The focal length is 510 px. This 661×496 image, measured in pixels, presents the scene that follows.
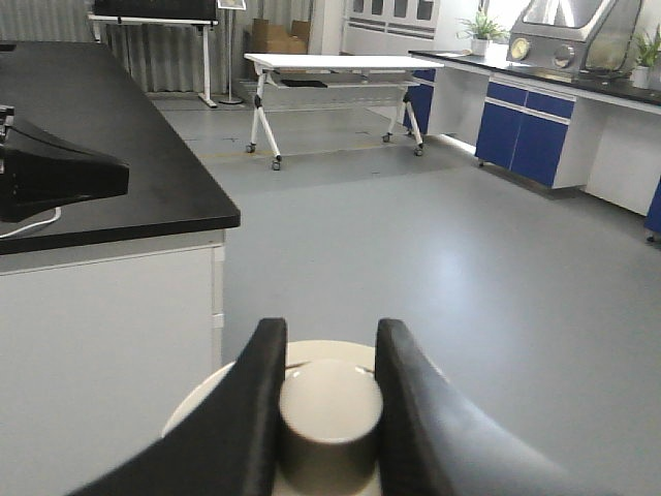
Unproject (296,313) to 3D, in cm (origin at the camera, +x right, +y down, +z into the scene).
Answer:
(-13.4, 32.2, 202.0)

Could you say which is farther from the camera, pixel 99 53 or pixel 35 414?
pixel 99 53

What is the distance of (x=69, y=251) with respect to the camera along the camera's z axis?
84.1 cm

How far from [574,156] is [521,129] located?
1.332ft

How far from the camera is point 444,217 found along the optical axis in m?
3.046

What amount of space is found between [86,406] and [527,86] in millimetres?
3364

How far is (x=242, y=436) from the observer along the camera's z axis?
7.4 cm

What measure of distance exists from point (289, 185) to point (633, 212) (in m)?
2.252

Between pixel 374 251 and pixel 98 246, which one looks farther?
pixel 374 251

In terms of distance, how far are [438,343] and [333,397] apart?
1879mm

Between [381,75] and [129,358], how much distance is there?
3489mm

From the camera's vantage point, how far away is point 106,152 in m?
1.210

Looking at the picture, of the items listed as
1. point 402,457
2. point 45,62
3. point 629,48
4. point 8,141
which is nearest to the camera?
point 402,457

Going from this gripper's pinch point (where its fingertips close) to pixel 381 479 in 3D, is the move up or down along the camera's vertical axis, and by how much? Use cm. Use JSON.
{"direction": "down", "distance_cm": 2.0}

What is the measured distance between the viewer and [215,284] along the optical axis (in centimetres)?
99.4

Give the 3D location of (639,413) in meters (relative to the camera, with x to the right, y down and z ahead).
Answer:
(0.988, 0.580, 1.641)

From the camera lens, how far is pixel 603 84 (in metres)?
3.189

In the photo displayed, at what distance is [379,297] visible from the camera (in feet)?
7.143

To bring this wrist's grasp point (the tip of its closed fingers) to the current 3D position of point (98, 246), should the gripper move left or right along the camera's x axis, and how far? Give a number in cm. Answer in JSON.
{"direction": "left", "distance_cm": 38.9}

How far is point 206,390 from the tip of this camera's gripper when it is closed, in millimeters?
34

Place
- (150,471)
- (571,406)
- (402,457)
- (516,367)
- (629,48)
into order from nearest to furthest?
(150,471), (402,457), (571,406), (516,367), (629,48)

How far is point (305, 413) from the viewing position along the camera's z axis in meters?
0.105

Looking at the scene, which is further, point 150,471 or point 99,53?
point 99,53

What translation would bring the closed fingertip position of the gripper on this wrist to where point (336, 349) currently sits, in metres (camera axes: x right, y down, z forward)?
(0.002, 0.005, 0.030)

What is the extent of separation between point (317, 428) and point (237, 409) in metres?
0.026

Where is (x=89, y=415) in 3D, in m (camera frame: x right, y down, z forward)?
(-0.466, 0.354, 0.991)

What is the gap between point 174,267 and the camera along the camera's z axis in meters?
0.935
